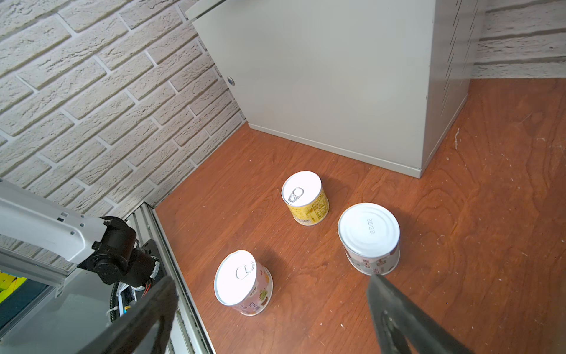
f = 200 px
Between the spot at (482, 88) and the spot at (467, 268), the one more in the foreground is the spot at (467, 268).
The camera depth at the spot at (166, 89) is sixty-five centimetres.
The camera depth at the spot at (416, 72) is twenty-four centimetres.
The distance from the camera to the spot at (205, 210) is fifty-four centimetres.
